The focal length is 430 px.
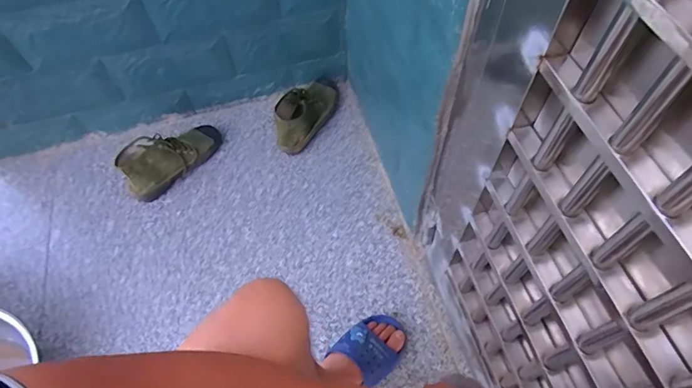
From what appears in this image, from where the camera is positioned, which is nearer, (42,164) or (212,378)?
(212,378)

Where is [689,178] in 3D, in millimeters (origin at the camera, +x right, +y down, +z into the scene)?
(217, -10, 273)

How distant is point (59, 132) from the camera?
3.592 ft

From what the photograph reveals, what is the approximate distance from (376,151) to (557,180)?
687 mm

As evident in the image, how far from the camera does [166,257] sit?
37.82 inches

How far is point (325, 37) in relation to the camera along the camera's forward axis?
1111 mm

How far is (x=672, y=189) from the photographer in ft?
0.938

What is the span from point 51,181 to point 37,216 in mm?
106

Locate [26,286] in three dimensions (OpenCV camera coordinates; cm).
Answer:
(-68.2, 19.7, 92.3)

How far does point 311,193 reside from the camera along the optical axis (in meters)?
1.051

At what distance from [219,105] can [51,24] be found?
0.407 m

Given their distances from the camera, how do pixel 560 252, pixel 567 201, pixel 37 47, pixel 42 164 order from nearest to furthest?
1. pixel 567 201
2. pixel 560 252
3. pixel 37 47
4. pixel 42 164

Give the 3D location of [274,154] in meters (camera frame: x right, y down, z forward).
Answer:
(-0.184, -0.100, 1.108)

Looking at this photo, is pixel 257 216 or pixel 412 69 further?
pixel 257 216

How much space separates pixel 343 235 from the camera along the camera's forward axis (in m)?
0.986

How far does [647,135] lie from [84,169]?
1179 millimetres

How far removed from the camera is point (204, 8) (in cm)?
97.2

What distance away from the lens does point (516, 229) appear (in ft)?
1.721

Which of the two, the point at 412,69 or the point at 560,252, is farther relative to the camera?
the point at 412,69

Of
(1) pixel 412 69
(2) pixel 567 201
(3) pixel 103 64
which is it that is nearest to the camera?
(2) pixel 567 201

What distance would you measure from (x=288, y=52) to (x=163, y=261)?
0.603 meters

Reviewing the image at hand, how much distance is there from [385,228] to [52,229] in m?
0.760

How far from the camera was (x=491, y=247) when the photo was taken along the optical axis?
0.594 metres
